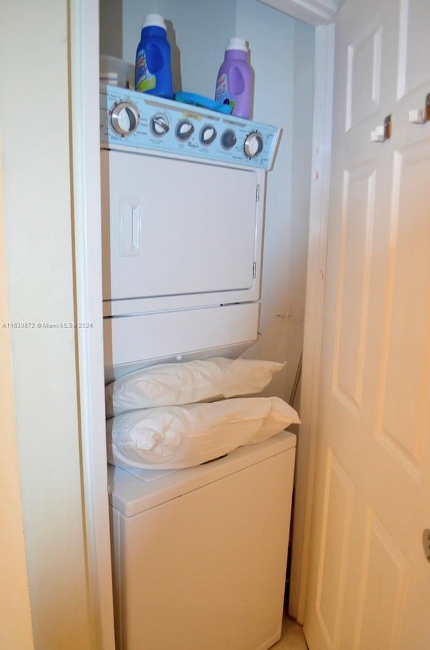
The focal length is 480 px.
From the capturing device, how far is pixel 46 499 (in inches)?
40.1

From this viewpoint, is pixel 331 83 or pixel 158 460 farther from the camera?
pixel 331 83

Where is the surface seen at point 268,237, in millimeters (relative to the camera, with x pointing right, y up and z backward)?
(206, 337, -1836)

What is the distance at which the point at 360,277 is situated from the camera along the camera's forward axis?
127 cm

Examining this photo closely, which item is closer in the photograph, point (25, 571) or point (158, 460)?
point (25, 571)

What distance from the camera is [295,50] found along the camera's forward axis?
175 centimetres

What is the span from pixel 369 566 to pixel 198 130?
124 cm

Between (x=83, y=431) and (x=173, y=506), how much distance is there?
0.37 metres

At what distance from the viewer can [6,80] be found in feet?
2.78

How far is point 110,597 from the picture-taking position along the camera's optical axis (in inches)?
45.4

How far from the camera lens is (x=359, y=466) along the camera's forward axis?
4.19 ft

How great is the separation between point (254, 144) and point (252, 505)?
3.70 feet

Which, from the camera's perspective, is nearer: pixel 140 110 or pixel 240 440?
pixel 140 110

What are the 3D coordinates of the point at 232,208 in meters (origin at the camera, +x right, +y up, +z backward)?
(0.05, 0.36, -1.48)

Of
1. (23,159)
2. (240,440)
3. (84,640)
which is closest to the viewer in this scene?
(23,159)

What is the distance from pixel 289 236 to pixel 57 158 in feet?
3.63

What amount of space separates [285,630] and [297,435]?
74cm

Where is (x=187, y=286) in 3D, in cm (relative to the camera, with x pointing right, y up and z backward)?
(-8, 11, -140)

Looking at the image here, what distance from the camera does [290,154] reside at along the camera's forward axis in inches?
70.6

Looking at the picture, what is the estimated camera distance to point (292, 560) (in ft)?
6.00

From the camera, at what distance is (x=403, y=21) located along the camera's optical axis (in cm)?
104

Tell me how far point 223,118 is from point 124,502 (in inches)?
42.2

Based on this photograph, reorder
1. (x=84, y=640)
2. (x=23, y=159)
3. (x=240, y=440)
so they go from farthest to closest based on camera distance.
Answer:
(x=240, y=440) > (x=84, y=640) > (x=23, y=159)
